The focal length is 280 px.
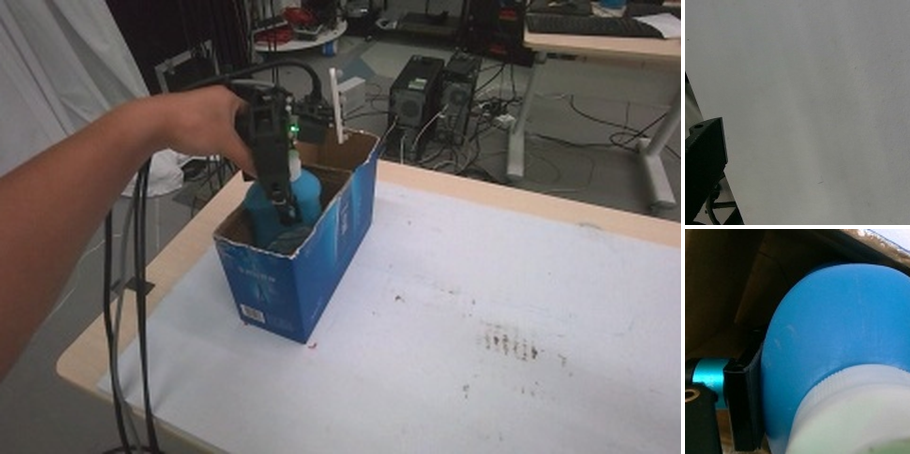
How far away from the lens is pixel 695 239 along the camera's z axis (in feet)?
0.394

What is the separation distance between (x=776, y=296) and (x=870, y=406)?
0.214 meters

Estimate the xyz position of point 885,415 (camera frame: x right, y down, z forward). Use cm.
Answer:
(1.7, 1.4, 5.2)

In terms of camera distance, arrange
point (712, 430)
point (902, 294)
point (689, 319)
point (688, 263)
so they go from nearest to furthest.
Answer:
1. point (712, 430)
2. point (902, 294)
3. point (688, 263)
4. point (689, 319)

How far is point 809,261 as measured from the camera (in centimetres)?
24.6

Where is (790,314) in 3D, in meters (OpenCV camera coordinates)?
(-0.002, -0.009, 0.090)

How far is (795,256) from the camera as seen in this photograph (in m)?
0.247

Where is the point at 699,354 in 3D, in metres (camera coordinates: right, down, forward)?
(-0.060, 0.008, 0.179)

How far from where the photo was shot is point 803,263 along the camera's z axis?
24.7cm

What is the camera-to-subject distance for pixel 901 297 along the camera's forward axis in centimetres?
8.6

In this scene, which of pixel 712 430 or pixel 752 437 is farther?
pixel 752 437

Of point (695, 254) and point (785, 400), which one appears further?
point (695, 254)

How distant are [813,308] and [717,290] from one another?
10.9 centimetres

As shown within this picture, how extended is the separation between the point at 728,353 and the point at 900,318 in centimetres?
14.6

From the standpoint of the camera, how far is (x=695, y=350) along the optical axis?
18.0 centimetres

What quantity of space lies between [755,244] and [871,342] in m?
0.180

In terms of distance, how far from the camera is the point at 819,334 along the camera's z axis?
82 millimetres

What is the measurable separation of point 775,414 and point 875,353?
0.036 meters

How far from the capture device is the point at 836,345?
0.259 ft

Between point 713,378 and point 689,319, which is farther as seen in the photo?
point 689,319

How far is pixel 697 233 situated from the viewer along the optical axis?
0.119 meters

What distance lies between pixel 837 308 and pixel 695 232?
0.072 meters

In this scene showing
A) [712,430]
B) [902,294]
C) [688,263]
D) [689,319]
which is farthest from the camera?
[689,319]
